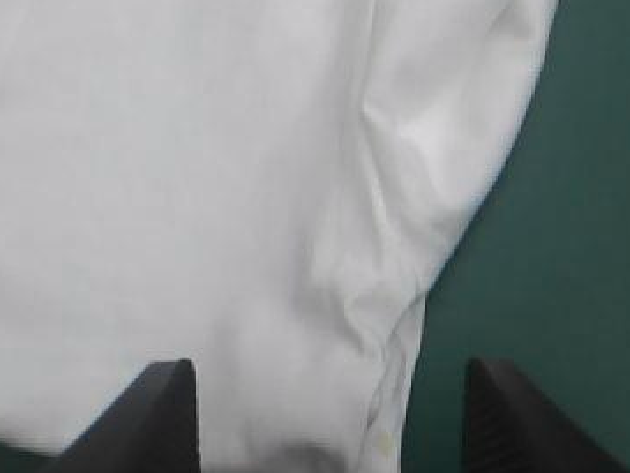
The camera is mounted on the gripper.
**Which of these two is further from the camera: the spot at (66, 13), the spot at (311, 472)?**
spot at (66, 13)

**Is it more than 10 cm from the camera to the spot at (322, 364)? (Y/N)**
Y

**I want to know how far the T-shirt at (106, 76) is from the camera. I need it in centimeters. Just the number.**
27.0

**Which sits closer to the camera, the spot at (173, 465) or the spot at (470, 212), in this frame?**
spot at (173, 465)

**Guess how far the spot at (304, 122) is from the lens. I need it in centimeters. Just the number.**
25.5

